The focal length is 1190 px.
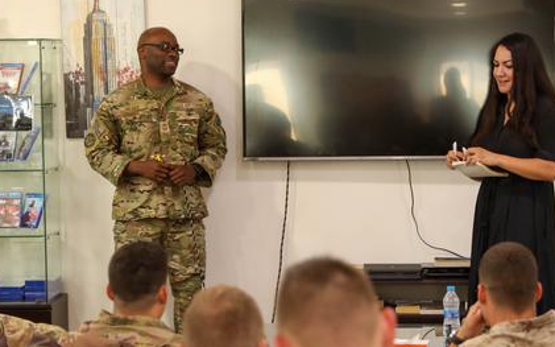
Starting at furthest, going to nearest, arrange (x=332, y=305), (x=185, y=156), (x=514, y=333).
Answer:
(x=185, y=156) > (x=514, y=333) > (x=332, y=305)

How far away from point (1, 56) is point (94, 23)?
507mm

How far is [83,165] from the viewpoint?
634 centimetres

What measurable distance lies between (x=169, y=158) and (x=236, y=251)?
0.70m

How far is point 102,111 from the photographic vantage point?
19.5 ft

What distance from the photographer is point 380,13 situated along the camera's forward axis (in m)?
6.16

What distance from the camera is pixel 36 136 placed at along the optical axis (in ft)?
20.0

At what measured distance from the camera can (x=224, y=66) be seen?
6246 millimetres

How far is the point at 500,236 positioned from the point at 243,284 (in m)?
1.64

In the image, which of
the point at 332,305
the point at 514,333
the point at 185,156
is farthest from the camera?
the point at 185,156

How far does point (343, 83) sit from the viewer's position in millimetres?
6227

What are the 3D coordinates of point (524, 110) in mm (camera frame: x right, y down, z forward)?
(1054, -269, 5137)

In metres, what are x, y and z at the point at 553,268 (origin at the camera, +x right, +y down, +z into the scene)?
(1.20, 0.41, 5.19)

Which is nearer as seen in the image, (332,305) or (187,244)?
(332,305)

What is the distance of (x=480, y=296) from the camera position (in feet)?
11.2

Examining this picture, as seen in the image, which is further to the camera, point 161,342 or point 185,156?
point 185,156

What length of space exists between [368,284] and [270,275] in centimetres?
451

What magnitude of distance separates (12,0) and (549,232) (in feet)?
9.92

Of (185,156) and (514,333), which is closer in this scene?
(514,333)

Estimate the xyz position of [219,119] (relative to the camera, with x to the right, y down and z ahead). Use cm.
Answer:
(-30, -28, 609)

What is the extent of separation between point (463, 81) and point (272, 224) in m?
1.24

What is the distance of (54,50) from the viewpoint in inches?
245

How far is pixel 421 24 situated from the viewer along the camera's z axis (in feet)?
20.2
